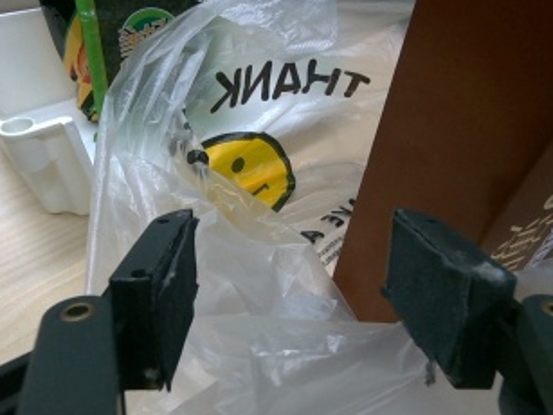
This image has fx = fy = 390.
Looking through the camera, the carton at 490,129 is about 9.5 centimetres away.
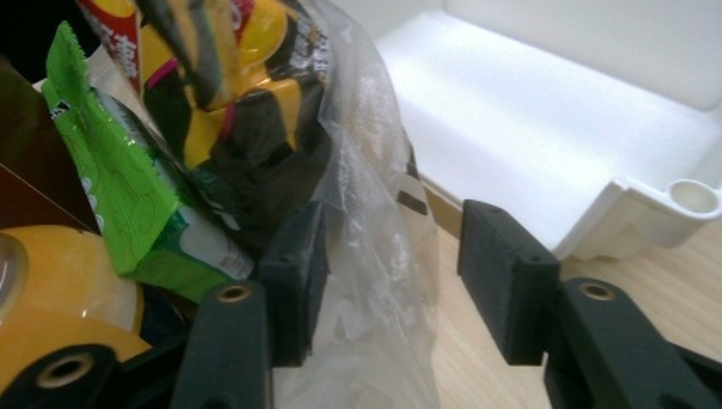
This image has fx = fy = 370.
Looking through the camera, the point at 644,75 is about 28.3 centimetres away.
